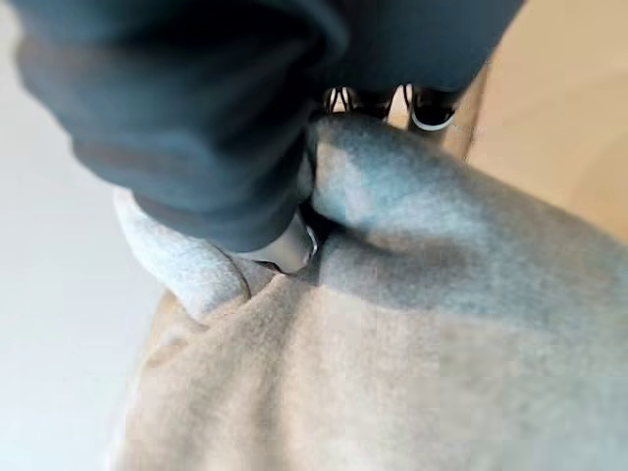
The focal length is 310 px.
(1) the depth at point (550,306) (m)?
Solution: Depth: 0.078 meters.
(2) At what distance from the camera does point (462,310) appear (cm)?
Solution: About 8.5 centimeters.
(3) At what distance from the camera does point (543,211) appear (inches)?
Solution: The camera is 3.3 inches from point (543,211).
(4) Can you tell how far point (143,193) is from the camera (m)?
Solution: It's 0.063 meters away.
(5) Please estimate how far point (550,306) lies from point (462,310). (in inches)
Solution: 0.8 inches or so.
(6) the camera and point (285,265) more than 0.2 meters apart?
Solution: no
